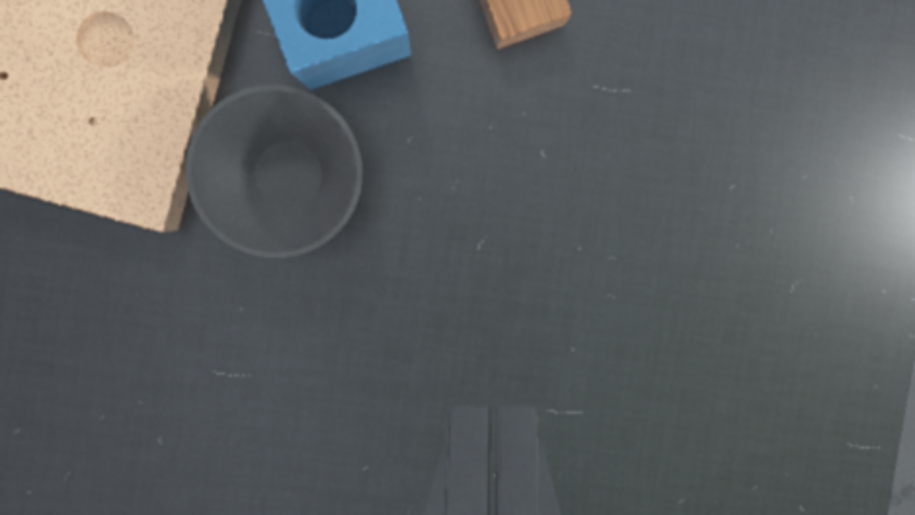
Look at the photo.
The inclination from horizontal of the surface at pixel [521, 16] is 0°.
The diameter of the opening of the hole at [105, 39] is 1 inch.
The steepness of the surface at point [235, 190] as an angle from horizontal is 53°.
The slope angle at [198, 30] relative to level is 0°.
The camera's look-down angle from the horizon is 85°.
